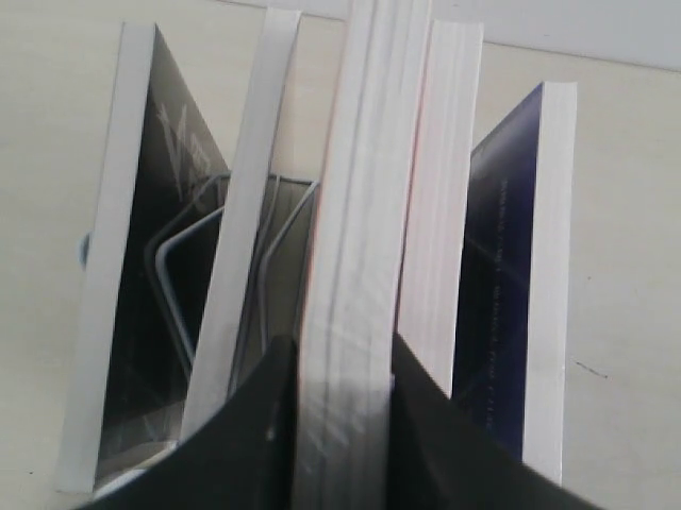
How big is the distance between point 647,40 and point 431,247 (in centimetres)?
32.8

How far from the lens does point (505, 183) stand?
18.9cm

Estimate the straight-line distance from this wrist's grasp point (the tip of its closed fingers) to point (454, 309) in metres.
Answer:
0.048

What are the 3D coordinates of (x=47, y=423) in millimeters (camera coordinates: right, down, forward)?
(-189, 124, 344)

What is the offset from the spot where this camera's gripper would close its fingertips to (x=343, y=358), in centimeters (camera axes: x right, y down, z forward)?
(0.1, -1.1, -3.2)

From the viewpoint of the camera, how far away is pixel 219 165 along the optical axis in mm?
296

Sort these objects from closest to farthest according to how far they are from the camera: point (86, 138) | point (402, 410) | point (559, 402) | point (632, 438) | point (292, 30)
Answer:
point (402, 410) < point (559, 402) < point (292, 30) < point (632, 438) < point (86, 138)

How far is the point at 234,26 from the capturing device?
421mm

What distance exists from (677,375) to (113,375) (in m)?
0.353

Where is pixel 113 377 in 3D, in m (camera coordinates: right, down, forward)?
(-0.067, 0.043, 0.156)

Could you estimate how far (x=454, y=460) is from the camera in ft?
0.222

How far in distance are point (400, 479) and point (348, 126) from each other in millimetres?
60

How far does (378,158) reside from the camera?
96mm

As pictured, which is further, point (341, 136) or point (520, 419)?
point (520, 419)

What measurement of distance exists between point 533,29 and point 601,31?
4.6cm

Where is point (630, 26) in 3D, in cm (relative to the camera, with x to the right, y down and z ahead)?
(20.3, -14.4, 36.9)

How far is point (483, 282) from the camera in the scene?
0.196 metres

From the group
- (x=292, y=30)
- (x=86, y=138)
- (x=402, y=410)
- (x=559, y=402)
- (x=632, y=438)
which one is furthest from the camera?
(x=86, y=138)

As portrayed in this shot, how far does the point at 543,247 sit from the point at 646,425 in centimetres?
25.9

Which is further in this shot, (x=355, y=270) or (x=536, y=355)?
(x=536, y=355)

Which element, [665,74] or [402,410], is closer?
[402,410]

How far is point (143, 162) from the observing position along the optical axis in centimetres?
17.1

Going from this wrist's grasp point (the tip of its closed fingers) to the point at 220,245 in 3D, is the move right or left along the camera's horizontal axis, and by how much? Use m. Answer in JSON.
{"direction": "left", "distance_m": 0.035}

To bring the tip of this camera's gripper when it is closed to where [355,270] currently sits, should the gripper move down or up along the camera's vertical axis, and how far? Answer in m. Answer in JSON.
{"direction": "up", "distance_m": 0.025}

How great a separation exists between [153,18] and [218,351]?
0.358 metres

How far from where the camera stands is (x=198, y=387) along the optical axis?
5.85 inches

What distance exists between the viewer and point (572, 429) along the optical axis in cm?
34.2
